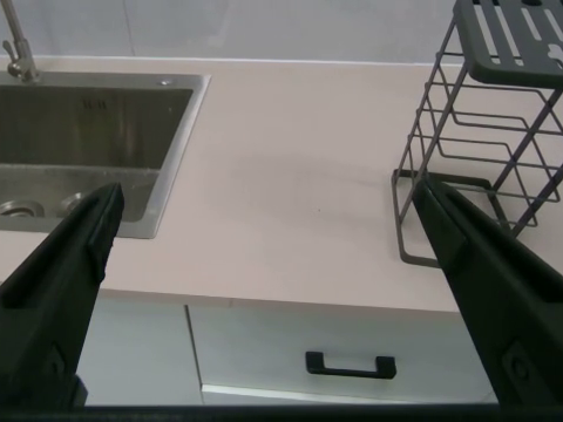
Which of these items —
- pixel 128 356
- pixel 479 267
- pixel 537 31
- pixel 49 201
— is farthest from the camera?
pixel 49 201

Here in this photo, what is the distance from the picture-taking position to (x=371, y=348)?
1.375 ft

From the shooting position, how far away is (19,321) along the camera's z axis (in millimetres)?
68

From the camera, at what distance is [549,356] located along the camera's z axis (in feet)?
0.251

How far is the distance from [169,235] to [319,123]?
1.011 feet

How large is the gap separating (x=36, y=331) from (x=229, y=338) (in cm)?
36.3

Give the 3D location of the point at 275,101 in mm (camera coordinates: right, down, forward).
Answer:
(-13, -182, 636)

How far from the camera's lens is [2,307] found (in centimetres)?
7.1

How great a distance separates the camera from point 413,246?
40.2 centimetres

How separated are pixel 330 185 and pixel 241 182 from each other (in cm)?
10.8

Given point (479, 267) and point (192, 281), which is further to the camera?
point (192, 281)

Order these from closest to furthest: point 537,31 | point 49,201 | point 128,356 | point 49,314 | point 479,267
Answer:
1. point 49,314
2. point 479,267
3. point 537,31
4. point 128,356
5. point 49,201

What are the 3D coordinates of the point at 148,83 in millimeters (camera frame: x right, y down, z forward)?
(-238, -227, 661)

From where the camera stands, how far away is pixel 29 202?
63.6cm

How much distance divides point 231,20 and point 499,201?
55.5cm

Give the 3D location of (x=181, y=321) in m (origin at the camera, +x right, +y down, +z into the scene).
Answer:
(-0.105, 0.115, 0.388)

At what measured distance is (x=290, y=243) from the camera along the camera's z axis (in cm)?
39.3

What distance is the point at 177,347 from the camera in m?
0.429

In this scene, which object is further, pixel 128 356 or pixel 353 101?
pixel 353 101

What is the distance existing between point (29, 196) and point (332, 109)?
555 mm

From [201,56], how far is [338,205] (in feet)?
1.633

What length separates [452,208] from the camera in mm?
114
